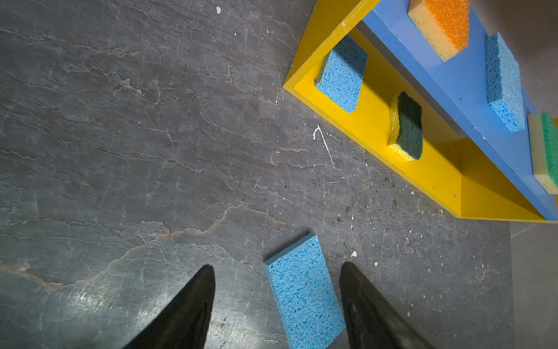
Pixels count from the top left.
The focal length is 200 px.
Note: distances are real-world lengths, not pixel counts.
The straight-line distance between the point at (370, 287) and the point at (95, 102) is twenty-six centimetres.
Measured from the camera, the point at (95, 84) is nineteen centimetres away.
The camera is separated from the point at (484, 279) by forty-eight centimetres.
